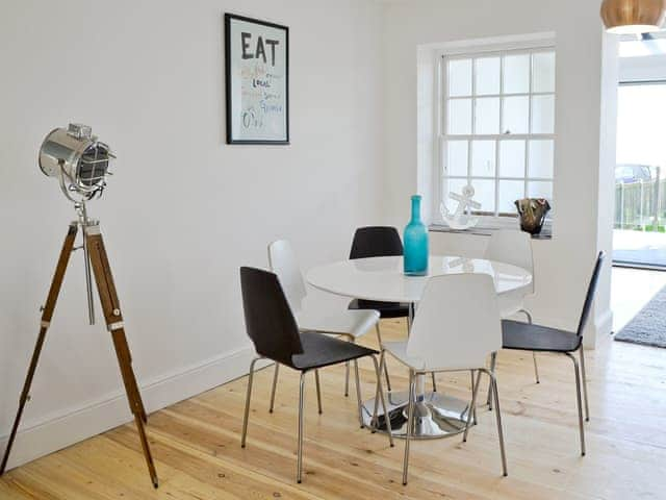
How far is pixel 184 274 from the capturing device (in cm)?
388

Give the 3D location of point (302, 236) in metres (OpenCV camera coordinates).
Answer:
(-0.20, -0.09, 4.73)

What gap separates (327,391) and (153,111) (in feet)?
5.83

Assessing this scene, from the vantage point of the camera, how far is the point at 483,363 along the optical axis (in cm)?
292

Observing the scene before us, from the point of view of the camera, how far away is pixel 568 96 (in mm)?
4652

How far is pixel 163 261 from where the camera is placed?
12.3 feet

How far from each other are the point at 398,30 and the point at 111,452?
3.65 m

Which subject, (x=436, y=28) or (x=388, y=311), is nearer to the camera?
(x=388, y=311)

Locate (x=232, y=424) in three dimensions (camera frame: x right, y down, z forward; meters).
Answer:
(-0.50, 0.87, 3.55)

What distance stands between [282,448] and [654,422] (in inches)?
71.7

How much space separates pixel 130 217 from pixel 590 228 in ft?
9.64

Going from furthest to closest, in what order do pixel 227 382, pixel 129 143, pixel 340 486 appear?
pixel 227 382
pixel 129 143
pixel 340 486

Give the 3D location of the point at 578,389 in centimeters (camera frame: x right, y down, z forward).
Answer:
(109, 62, 316)

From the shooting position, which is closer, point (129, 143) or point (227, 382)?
point (129, 143)

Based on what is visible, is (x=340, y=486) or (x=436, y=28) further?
(x=436, y=28)

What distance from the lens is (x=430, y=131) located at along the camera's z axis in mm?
5555

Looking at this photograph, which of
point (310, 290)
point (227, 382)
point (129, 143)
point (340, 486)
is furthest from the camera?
point (310, 290)

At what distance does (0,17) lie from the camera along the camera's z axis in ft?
9.51

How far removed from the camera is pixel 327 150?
16.1 ft

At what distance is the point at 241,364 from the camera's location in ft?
14.1

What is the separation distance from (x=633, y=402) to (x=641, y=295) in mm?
2843

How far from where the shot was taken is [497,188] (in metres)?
5.37

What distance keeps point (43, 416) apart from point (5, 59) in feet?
5.12
